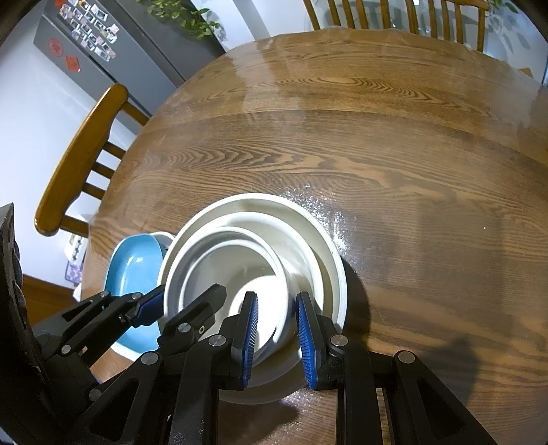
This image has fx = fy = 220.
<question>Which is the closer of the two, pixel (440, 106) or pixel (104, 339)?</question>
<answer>pixel (104, 339)</answer>
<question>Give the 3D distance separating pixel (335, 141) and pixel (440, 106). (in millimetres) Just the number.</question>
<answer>154</answer>
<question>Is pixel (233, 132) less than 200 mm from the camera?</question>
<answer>no</answer>
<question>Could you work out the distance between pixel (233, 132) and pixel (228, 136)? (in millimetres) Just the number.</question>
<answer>8</answer>
